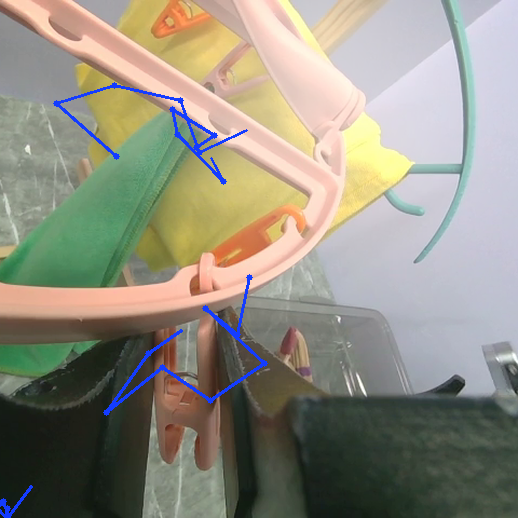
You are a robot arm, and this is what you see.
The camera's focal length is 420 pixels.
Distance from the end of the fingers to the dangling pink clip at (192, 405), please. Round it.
Around 0.03 m

